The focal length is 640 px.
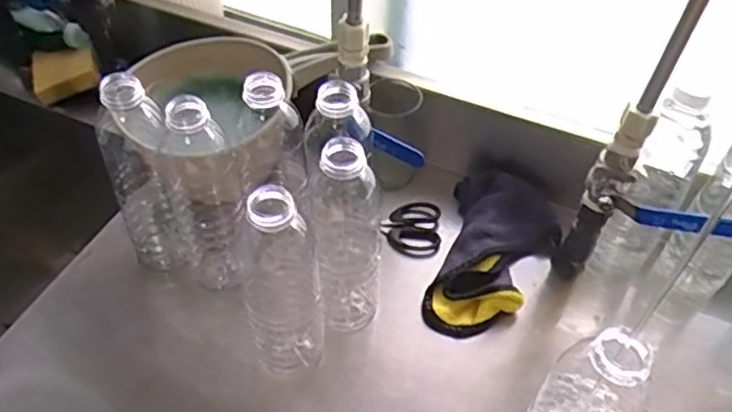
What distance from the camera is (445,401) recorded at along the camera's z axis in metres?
0.55

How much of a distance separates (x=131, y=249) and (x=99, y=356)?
116 mm

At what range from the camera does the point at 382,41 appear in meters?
0.69

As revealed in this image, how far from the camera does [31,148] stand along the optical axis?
105.4 cm

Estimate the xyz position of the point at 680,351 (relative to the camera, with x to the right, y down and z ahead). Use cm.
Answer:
(33.8, 15.7, 68.7)

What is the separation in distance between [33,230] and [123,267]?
68.4 centimetres

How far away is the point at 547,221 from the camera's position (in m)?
0.65

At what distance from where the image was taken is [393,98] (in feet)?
2.25

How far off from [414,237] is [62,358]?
349 millimetres

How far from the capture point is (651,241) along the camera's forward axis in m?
0.62

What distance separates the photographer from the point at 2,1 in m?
0.79

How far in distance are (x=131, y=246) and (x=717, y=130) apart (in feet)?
1.80

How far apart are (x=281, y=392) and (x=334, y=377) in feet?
0.16

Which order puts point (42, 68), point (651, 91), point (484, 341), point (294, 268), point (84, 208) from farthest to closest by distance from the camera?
point (84, 208), point (42, 68), point (484, 341), point (294, 268), point (651, 91)

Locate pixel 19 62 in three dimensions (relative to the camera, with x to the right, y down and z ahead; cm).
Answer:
(-46.5, -19.2, 85.7)

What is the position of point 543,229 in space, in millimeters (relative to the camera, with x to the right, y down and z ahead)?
(179, 23, 646)

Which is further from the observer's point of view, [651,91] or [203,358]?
[203,358]

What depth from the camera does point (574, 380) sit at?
44.9 centimetres

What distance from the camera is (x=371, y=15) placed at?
752 mm

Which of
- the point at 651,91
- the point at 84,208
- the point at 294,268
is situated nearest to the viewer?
the point at 651,91

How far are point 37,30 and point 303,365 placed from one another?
54.8 centimetres

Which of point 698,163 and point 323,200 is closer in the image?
point 698,163

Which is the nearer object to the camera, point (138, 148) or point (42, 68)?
point (138, 148)
